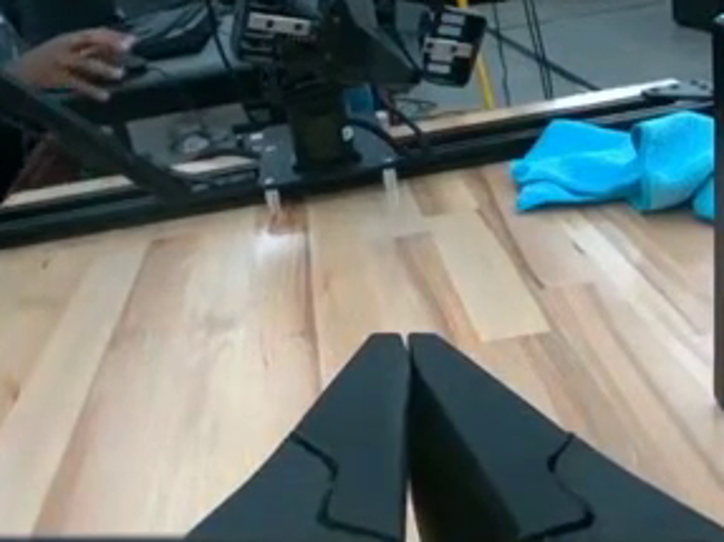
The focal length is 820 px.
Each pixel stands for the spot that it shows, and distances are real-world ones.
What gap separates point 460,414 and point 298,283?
503 millimetres

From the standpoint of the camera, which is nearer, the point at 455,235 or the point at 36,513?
the point at 36,513

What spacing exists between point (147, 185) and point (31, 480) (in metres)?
0.376

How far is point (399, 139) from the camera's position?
804mm

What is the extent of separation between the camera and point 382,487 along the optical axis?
6.6cm

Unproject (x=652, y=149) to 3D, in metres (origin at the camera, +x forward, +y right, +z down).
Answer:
(0.585, 0.206, -0.087)

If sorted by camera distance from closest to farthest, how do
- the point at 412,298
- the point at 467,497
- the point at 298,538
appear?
1. the point at 298,538
2. the point at 467,497
3. the point at 412,298

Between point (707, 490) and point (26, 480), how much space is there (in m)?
0.322

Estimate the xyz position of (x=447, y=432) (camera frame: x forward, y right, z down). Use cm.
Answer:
(8.5, 0.9, 1.6)

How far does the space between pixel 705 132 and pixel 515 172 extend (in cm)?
16.0

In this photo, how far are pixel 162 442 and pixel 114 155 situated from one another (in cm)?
37.3

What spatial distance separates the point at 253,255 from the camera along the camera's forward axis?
2.099 feet

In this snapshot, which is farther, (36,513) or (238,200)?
(238,200)

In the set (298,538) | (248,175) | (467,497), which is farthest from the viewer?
(248,175)

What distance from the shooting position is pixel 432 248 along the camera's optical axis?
1.981ft

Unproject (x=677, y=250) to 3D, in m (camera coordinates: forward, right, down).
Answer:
(0.541, 0.206, -0.014)

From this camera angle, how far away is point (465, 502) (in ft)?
0.265

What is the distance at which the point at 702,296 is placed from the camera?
0.484 meters

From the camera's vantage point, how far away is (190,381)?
0.482 meters

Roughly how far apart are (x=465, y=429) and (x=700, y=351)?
392mm

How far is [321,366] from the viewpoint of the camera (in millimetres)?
475

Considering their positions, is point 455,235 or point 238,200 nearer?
point 455,235

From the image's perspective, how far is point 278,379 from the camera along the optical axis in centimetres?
47.0
